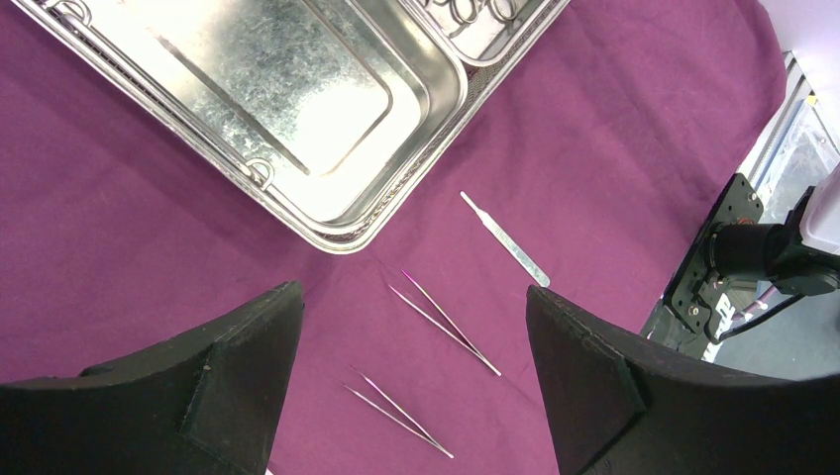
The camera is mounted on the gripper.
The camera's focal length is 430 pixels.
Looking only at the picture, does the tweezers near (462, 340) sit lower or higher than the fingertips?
Lower.
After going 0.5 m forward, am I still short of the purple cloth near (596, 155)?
No.
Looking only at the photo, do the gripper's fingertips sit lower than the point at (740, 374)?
No.
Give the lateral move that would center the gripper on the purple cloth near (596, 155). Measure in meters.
0.180 m to the right.
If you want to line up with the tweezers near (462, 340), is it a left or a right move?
Right.
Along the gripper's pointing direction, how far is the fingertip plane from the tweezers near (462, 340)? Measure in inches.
3.4 in.
